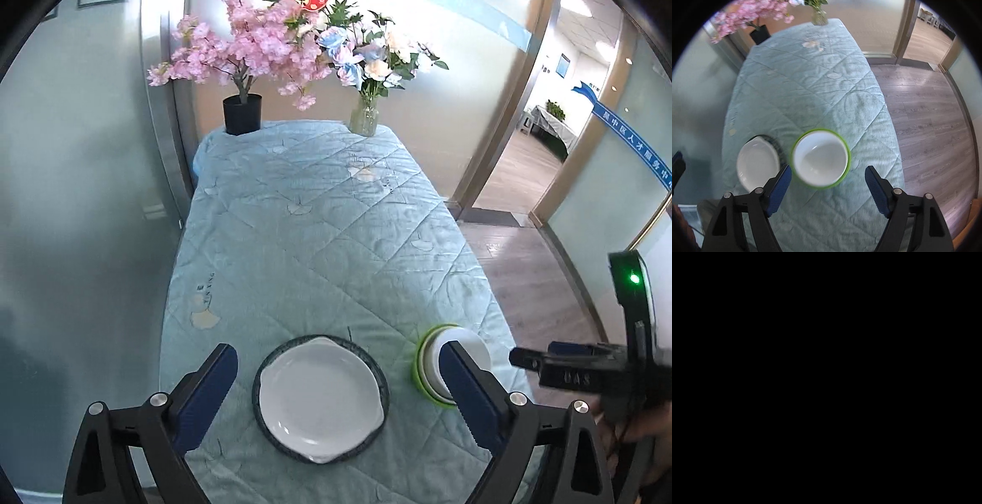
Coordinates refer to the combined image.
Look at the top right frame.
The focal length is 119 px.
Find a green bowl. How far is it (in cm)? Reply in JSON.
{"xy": [847, 149], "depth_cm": 22.8}
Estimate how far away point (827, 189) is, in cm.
26.2
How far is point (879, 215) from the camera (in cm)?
22.4
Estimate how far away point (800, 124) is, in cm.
31.7
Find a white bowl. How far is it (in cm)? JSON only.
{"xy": [821, 157], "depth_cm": 25.0}
